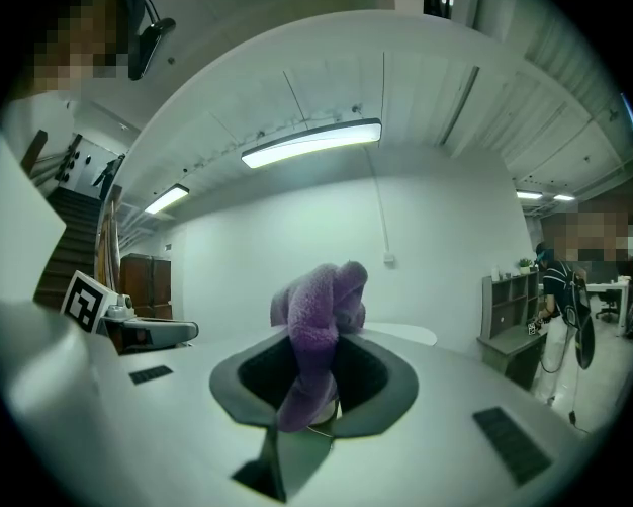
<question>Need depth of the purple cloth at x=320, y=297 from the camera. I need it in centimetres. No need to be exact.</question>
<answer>It's about 9 centimetres away.</answer>
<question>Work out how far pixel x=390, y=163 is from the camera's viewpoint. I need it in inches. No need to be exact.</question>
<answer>Somewhere near 57 inches.</answer>
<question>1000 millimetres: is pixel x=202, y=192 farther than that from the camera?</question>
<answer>Yes.</answer>
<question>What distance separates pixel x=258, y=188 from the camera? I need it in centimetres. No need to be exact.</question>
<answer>Approximately 186 centimetres.</answer>
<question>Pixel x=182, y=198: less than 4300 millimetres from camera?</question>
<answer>Yes.</answer>
